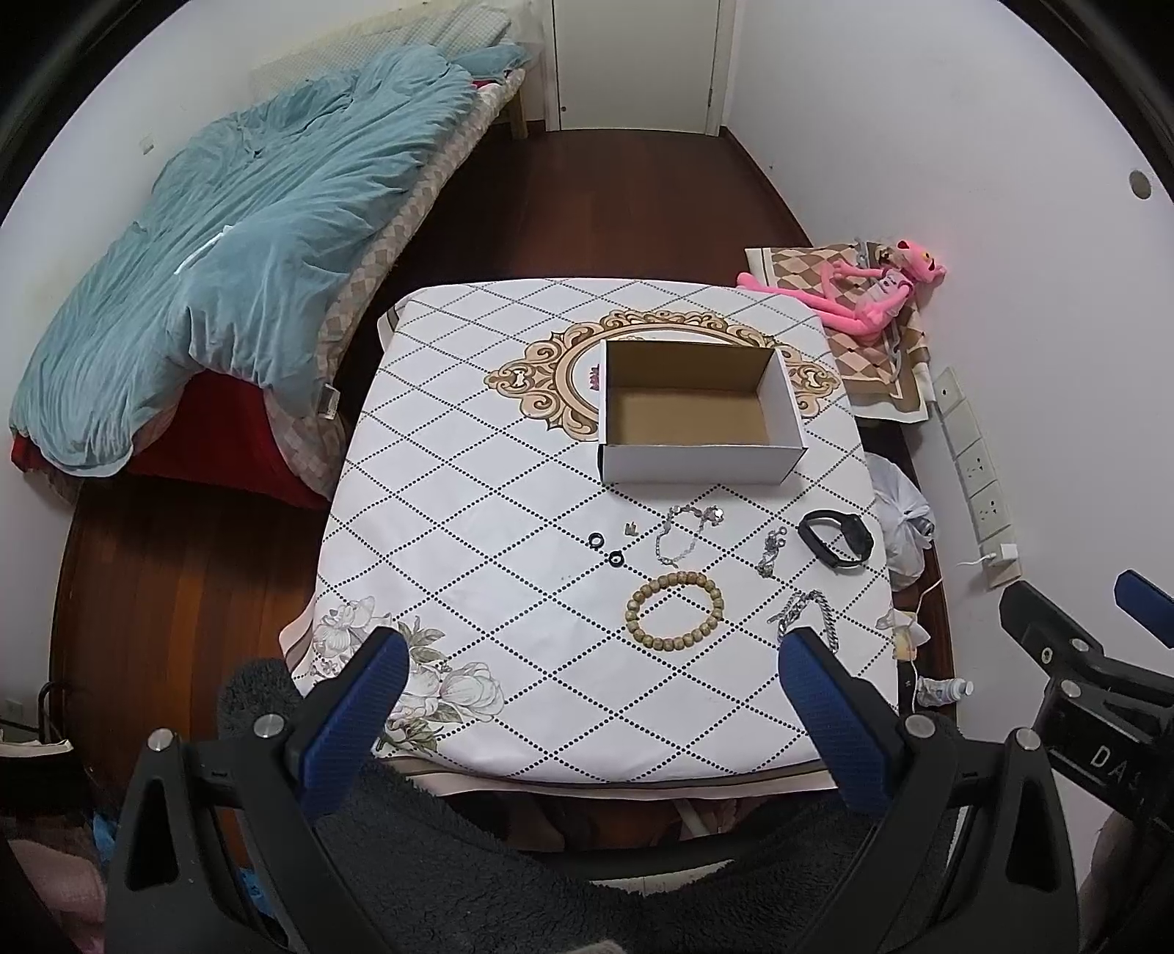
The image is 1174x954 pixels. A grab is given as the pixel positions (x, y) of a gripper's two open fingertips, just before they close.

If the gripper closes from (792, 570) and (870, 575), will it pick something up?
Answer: No

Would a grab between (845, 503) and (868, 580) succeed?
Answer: Yes

